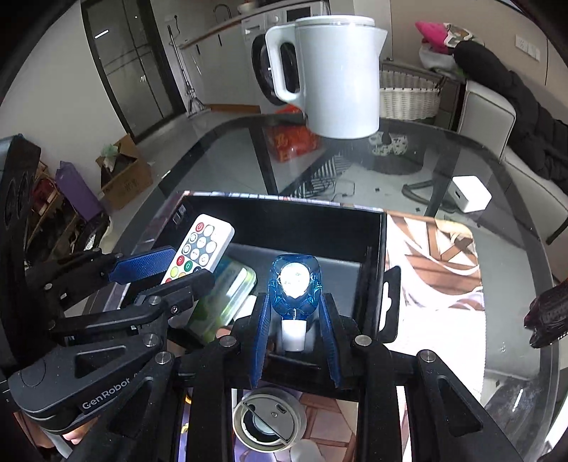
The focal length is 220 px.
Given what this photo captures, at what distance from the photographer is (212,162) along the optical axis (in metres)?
0.37

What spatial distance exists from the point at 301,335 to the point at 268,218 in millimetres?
98

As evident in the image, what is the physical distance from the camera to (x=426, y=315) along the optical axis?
6.30 inches

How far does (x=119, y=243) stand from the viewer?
0.28 metres

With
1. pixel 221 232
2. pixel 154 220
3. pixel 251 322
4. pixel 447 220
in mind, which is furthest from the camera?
pixel 154 220

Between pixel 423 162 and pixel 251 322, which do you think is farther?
pixel 423 162

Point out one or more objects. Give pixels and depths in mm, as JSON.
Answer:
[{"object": "white cap", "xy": [294, 334], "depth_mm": 117}, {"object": "green case", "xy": [227, 295], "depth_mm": 175}, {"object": "small blue bottle", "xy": [295, 284], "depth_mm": 116}]

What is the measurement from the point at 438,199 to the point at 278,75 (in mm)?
345

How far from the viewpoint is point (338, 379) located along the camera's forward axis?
0.07m

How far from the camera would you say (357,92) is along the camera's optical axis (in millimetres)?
273

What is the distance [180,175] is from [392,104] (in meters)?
0.74

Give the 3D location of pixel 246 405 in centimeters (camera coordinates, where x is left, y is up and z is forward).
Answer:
(3.5, -11.6, 12.6)

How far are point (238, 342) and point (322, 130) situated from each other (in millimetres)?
370

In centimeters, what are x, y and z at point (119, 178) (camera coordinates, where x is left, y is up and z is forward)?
(107.8, 42.0, 96.9)

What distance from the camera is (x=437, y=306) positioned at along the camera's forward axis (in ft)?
0.53

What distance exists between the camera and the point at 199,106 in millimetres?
1863

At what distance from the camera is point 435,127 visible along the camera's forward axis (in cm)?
35.2
